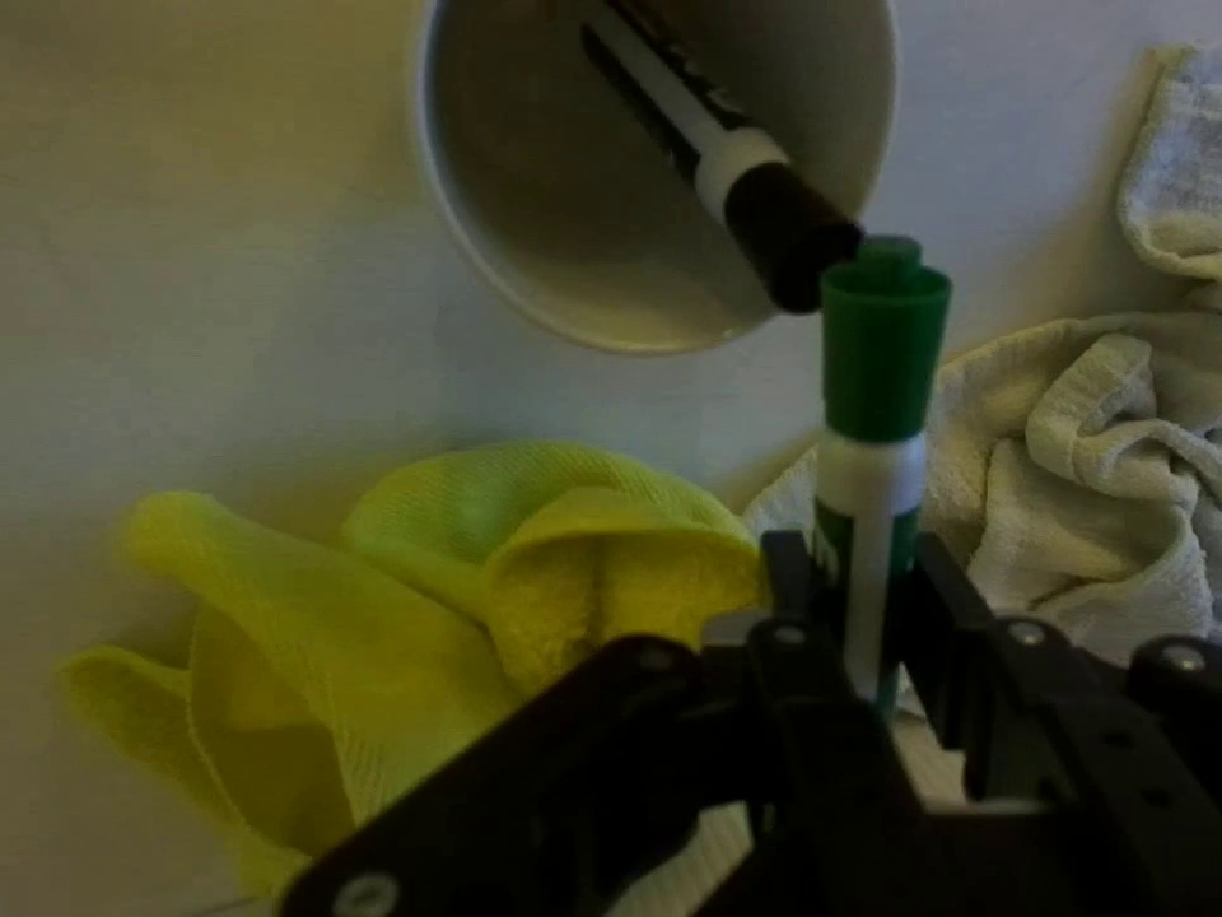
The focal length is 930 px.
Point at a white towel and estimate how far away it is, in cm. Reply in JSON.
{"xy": [1153, 437], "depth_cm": 31.4}
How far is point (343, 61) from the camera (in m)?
0.224
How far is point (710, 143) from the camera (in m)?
0.152
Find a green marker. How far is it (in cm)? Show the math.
Pixel: (887, 297)
Edge pixels: (819, 464), (925, 479)
Span in pixels = sqrt((925 - 819)^2 + (479 - 464)^2) = 107 px
Physical span ≈ 1.6 cm
Depth = focal length * physical span / span in pixels = 930 * 1.6 / 107 = 13.9 cm
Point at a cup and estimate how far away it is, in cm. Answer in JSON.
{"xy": [587, 233], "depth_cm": 23.0}
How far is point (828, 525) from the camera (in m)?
0.144
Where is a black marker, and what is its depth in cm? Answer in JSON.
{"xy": [797, 237], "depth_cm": 13.4}
